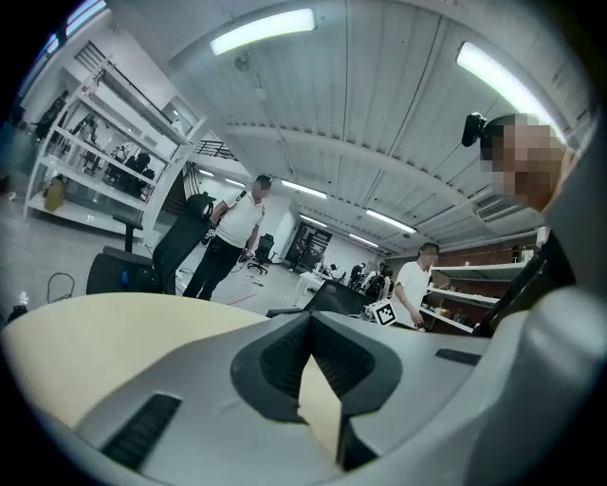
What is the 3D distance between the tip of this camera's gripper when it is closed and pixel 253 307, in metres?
2.28

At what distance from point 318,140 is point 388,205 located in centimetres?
222.3

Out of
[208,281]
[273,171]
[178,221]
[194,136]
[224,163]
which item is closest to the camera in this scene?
[178,221]

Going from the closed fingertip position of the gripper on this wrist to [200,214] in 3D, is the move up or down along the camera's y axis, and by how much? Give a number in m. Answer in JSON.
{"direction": "up", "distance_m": 0.210}

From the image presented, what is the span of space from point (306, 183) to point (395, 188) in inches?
96.68

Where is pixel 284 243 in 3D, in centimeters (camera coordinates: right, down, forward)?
(-79.3, 11.1, 501.5)

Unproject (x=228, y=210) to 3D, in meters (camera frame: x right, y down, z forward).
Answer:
(-0.800, -0.307, 1.340)

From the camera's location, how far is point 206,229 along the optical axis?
0.75 meters

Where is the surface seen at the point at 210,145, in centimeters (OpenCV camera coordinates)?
(-472.3, -464.4, 547.3)

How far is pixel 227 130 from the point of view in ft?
8.24

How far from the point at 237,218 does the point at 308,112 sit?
6.027 feet

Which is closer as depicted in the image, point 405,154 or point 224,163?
point 405,154

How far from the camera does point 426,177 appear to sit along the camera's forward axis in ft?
5.62

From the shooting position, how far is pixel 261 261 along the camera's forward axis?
424.9 cm

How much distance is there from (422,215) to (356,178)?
177.2 centimetres

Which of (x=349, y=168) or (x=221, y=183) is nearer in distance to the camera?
(x=349, y=168)

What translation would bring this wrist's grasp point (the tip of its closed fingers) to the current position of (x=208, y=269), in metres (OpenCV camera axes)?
(-0.980, 0.232, 1.131)

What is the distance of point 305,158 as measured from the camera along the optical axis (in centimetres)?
285.6

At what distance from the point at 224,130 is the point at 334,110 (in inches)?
103.27

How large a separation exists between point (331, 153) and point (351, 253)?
11.036 ft

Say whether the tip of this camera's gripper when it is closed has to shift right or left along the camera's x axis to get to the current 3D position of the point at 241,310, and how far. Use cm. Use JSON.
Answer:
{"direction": "left", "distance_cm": 29.3}

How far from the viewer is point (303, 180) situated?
394.2 centimetres

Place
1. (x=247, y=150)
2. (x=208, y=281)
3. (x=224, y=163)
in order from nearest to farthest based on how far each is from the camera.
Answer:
(x=208, y=281), (x=247, y=150), (x=224, y=163)

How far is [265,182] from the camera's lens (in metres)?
1.41

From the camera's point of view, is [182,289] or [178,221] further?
[182,289]

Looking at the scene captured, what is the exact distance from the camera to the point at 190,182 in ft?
17.30

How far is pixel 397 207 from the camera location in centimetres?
300.7
